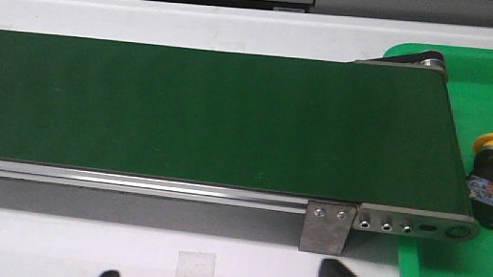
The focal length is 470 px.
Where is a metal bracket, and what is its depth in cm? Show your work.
Location: (329, 219)
Edges: (304, 224), (348, 230)
Size in the image = √((348 - 304)² + (230 - 224)²) = 44 px
Real size ≈ 3.3 cm
Distance from the camera = focal length · real size / size in the image = 470 · 3.3 / 44 = 35.2 cm
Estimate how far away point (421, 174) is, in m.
0.338
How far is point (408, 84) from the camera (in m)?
0.394
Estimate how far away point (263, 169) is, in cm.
34.2
